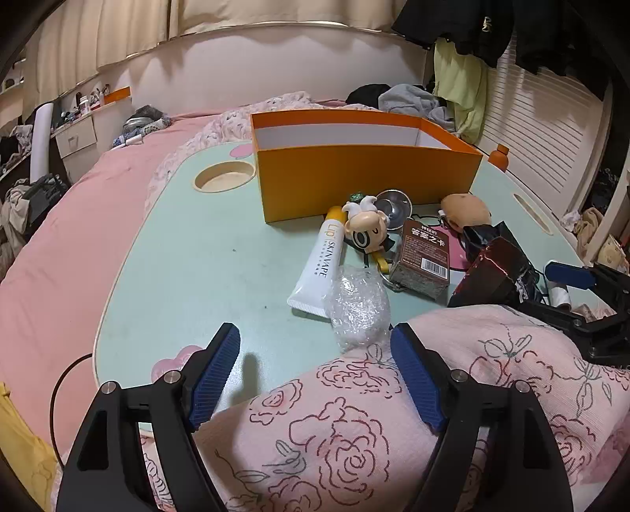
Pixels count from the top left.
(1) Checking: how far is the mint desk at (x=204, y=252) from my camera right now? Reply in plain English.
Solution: The mint desk at (x=204, y=252) sits 18.1 cm from the camera.
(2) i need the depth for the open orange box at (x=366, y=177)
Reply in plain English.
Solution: The z-distance from the camera to the open orange box at (x=366, y=177) is 19.2 cm.
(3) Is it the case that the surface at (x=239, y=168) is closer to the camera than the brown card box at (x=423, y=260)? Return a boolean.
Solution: false
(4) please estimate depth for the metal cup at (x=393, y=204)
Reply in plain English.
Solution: The camera is separated from the metal cup at (x=393, y=204) by 19.5 cm.
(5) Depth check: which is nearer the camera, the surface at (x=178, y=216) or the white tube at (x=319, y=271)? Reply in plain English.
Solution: Of the two, the surface at (x=178, y=216) and the white tube at (x=319, y=271), the one nearest the camera is the white tube at (x=319, y=271).
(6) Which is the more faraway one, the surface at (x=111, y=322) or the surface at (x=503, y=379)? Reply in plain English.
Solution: From the camera's viewpoint, the farther of the surface at (x=111, y=322) and the surface at (x=503, y=379) is the surface at (x=111, y=322).
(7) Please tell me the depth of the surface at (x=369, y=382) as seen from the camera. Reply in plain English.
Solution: The distance from the camera to the surface at (x=369, y=382) comes out to 8.8 cm.
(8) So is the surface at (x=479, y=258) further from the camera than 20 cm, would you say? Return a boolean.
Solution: false
